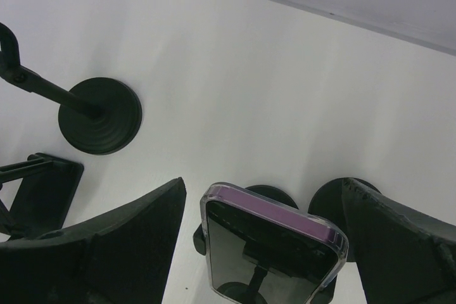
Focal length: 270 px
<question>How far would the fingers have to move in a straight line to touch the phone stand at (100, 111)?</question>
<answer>It measures 13.0 inches.</answer>
